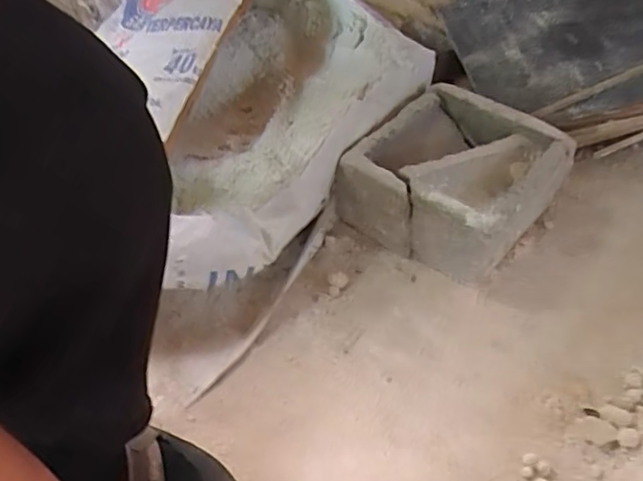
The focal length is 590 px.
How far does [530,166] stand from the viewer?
657 millimetres

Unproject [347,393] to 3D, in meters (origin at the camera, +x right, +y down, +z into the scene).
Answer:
(0.026, 0.152, 0.582)

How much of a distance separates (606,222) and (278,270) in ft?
1.259

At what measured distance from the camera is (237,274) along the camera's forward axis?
603 mm

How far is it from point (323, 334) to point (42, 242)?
0.412 meters

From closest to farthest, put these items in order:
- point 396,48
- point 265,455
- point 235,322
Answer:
1. point 265,455
2. point 235,322
3. point 396,48

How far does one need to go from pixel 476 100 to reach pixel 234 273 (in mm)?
356

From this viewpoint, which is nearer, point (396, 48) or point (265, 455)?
point (265, 455)

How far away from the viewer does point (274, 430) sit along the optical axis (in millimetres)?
565

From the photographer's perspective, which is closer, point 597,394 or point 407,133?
point 597,394

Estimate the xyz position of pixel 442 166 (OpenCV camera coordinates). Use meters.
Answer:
(0.133, -0.082, 0.645)

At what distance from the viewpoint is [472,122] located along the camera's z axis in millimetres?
724

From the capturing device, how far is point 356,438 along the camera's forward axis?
55.6cm

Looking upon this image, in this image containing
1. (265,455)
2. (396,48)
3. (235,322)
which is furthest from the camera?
(396,48)

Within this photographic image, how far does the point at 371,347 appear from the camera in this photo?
607mm

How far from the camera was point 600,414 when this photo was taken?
21.51 inches

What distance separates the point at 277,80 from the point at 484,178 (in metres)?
0.297

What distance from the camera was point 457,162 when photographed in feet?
2.153

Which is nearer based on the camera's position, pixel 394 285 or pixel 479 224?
pixel 479 224

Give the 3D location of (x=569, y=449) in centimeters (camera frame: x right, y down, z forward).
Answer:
(22.6, 19.1, 53.6)

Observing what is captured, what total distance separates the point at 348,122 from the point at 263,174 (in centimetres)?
11.2

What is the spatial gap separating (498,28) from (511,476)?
0.601 m

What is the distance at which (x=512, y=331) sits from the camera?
2.003 ft
